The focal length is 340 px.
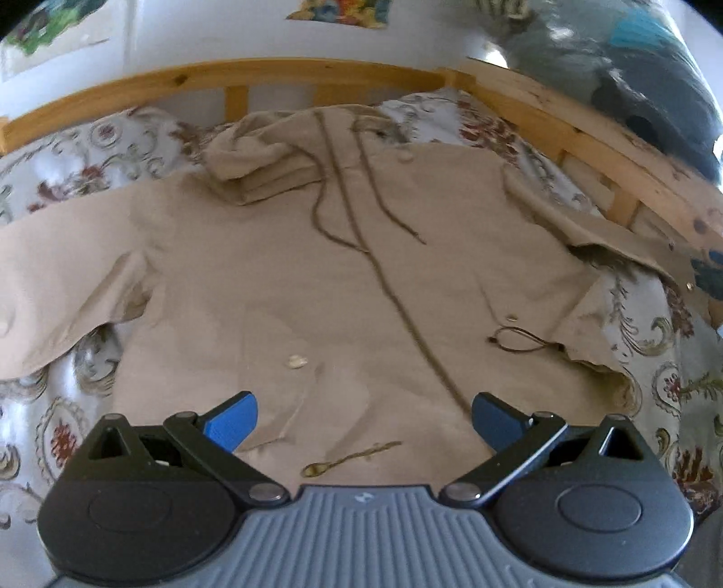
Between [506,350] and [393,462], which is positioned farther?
[506,350]

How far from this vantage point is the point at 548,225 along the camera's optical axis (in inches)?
16.13

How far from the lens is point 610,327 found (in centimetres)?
34.3

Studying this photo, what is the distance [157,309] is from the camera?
0.249 metres

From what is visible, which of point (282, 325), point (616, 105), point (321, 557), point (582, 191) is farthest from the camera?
point (582, 191)

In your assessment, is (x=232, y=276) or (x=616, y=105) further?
(x=616, y=105)

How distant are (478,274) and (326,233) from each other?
0.614 ft

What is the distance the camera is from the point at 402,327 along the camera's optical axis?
0.306 meters

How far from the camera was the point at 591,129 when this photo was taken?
1.537 ft

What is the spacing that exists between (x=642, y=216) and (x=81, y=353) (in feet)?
2.647

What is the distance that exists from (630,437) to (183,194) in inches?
19.20

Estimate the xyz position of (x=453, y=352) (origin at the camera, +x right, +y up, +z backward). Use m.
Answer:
(0.078, -0.034, -0.289)

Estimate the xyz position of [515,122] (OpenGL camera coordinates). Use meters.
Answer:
(0.331, 0.423, -0.601)

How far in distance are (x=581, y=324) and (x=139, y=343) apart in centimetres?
43.8

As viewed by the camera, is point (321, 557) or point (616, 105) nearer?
point (321, 557)

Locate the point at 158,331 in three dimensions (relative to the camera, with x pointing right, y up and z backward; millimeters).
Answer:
(-168, -14, -237)

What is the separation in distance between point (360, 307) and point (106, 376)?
236mm

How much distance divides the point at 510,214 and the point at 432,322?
0.816 feet

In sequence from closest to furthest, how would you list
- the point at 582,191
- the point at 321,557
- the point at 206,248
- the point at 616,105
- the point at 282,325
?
the point at 321,557 < the point at 282,325 < the point at 206,248 < the point at 616,105 < the point at 582,191

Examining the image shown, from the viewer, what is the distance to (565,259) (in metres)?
0.381

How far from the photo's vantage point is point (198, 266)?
30.7 centimetres

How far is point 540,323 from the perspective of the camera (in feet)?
1.094

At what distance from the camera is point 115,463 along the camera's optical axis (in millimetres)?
57
